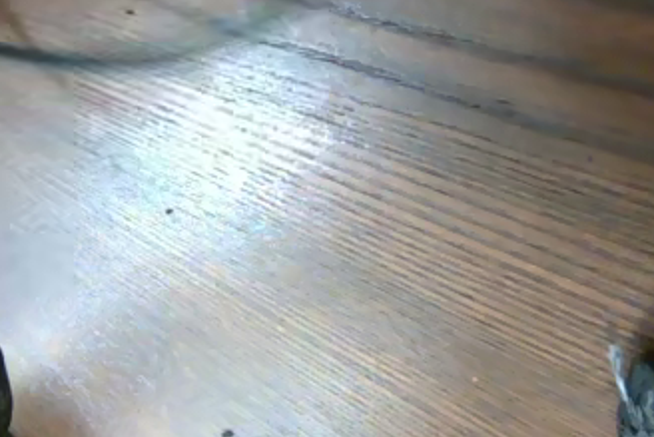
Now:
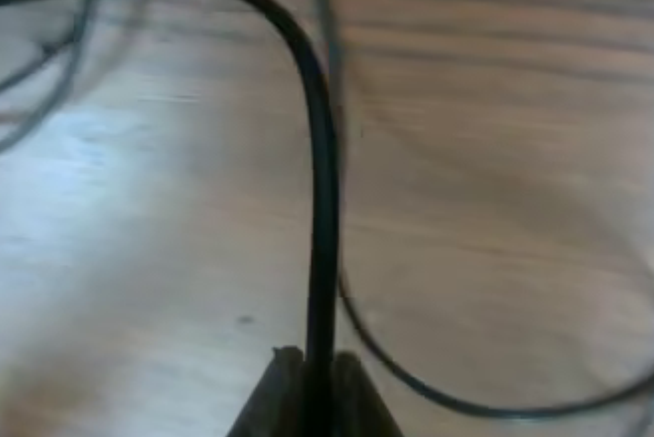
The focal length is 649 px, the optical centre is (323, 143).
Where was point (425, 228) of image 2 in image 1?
[475, 419]
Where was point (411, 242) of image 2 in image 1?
[449, 430]
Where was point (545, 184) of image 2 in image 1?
out of view
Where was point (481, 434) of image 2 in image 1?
out of view
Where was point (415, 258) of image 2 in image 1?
out of view
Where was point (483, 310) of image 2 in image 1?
out of view
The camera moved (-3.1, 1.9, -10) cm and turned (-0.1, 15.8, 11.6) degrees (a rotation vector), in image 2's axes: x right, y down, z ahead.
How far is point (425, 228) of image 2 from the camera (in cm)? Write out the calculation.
Match in image 1: (475, 419)
Lens distortion: small
Without the rotation = (475, 419) rotated by (0.1, -15.8, -11.6) degrees = (344, 391)
Shift in y = 391 - 228 = 163 px
Pixels from centre = 391 - 143 = 248 px
Depth = (focal length * move down - pixels from centre * move ahead) / shift = (649 * 1.9 - 248 * (-10)) / 163 = (1233.1 - (-2480)) / 163 = 3713.1 / 163 = 22.8 cm
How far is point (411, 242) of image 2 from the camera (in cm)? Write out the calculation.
Match in image 1: (449, 430)
Lens distortion: small
Without the rotation = (449, 430) rotated by (0.1, -15.8, -11.6) degrees = (323, 409)
Shift in y = 409 - 242 = 167 px
Pixels from centre = 409 - 143 = 266 px
Depth = (focal length * move down - pixels from centre * move ahead) / shift = (649 * 1.9 - 266 * (-10)) / 167 = (1233.1 - (-2660)) / 167 = 3893.1 / 167 = 23.3 cm
